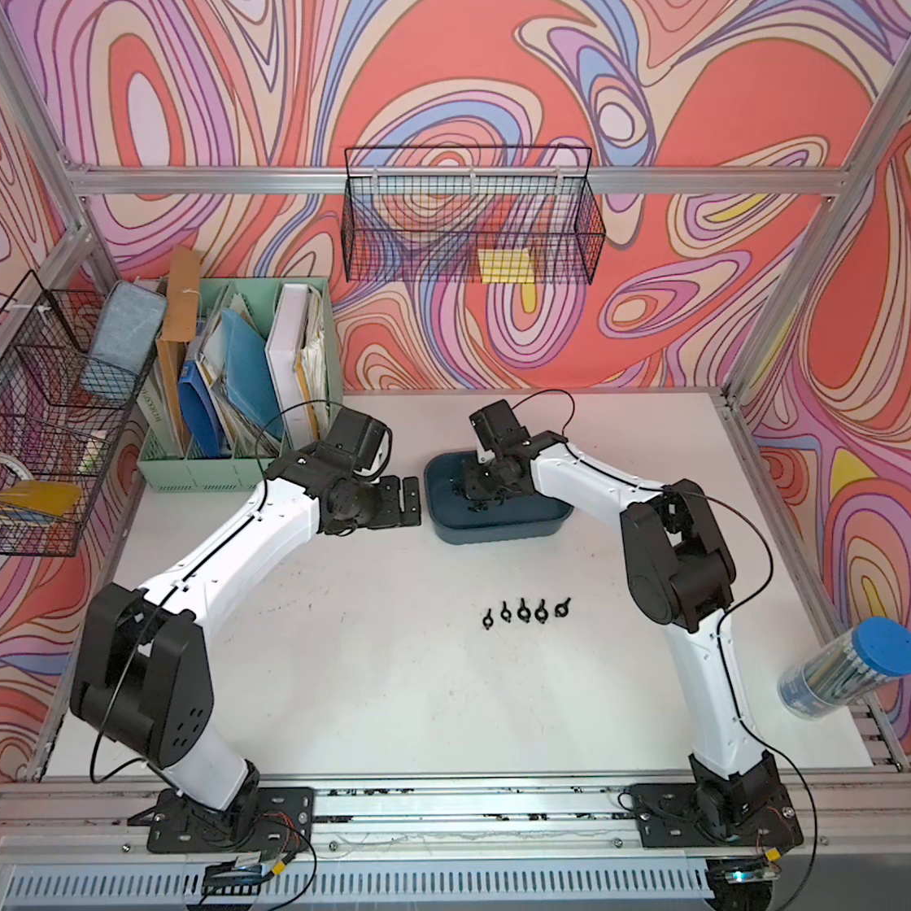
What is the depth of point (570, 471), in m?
0.712
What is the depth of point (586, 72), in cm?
82.7
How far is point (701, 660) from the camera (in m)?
0.617
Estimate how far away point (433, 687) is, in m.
0.863
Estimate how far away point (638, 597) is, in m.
0.629
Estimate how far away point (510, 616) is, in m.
0.923
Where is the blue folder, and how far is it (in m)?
(250, 389), 0.970 m
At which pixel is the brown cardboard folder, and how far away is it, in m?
(181, 304), 0.899 m
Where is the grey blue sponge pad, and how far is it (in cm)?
(135, 315), 82.2 cm
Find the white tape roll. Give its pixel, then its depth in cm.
(25, 474), 74.7 cm
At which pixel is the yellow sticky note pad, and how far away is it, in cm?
(499, 272), 84.5 cm
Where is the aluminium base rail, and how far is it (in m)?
(372, 845), 0.735 m
